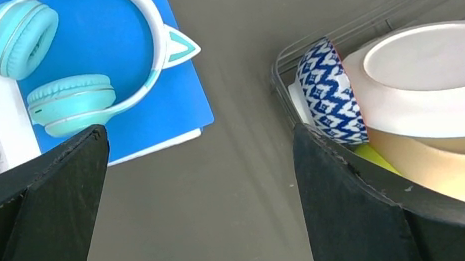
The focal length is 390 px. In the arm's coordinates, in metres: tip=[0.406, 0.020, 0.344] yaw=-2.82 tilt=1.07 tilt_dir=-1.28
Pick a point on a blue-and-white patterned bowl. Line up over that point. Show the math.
Blue-and-white patterned bowl: pixel (323, 78)
Spot straight below the gripper: (186, 152)
Error right in the image ≈ 0.126 m
Error up in the image ≈ 0.065 m
Image right, in the arm's axes = (cos(yaw), sin(yaw)) = (cos(-2.82), sin(-2.82)) = (-0.949, -0.316)
Image up, in the arm's axes = (-sin(yaw), cos(yaw)) = (0.316, -0.949)
Move = error right · image right + error up · image up = 0.126 · (-0.949, -0.316) + 0.065 · (0.316, -0.949) = (-0.099, -0.102) m
Target = tip + move = (0.406, 0.020) + (-0.099, -0.102) = (0.307, -0.082) m
Distance to move = √((-0.099)² + (-0.102)²) = 0.142 m
Lined up already (within 0.02 m)? 0.142 ≥ 0.02, so no
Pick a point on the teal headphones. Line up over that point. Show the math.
Teal headphones: pixel (18, 32)
Spot straight below the gripper: (186, 152)
Error right in the image ≈ -0.170 m
Error up in the image ≈ 0.114 m
Image right, in the arm's axes = (cos(yaw), sin(yaw)) = (cos(-2.82), sin(-2.82)) = (-0.949, -0.316)
Image up, in the arm's axes = (-sin(yaw), cos(yaw)) = (0.316, -0.949)
Move = error right · image right + error up · image up = -0.170 · (-0.949, -0.316) + 0.114 · (0.316, -0.949) = (0.197, -0.054) m
Target = tip + move = (0.406, 0.020) + (0.197, -0.054) = (0.603, -0.034) m
Distance to move = √(0.197² + (-0.054)²) = 0.204 m
Lined up already (within 0.02 m)? 0.204 ≥ 0.02, so no
